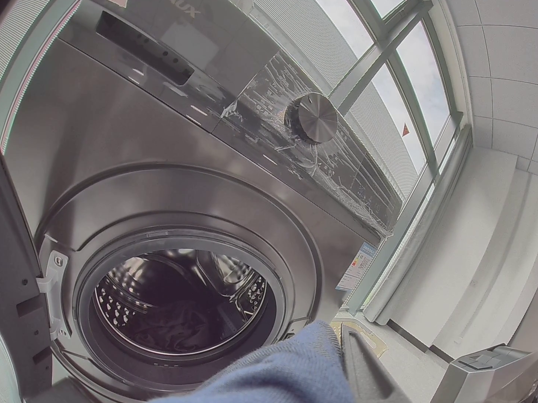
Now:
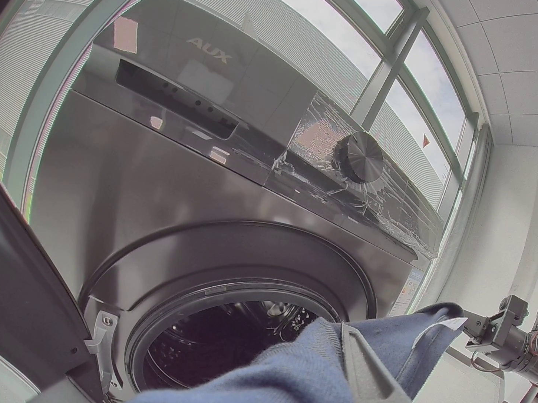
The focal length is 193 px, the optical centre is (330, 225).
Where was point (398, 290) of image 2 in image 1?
[347, 262]
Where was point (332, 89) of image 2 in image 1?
[318, 64]
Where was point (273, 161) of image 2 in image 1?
[222, 109]
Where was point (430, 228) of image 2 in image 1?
[387, 206]
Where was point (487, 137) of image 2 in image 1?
[468, 137]
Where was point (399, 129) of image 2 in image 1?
[380, 114]
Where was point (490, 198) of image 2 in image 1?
[461, 195]
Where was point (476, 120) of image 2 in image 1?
[459, 119]
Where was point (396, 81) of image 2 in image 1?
[384, 66]
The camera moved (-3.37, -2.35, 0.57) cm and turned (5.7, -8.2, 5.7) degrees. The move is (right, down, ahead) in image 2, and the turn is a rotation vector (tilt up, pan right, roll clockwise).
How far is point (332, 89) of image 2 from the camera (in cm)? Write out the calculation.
In image 1: (318, 64)
Lens distortion: too large to triangulate
Depth: about 97.1 cm
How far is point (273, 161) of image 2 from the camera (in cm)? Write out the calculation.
In image 1: (222, 109)
Lens distortion: too large to triangulate
Depth: about 16.3 cm
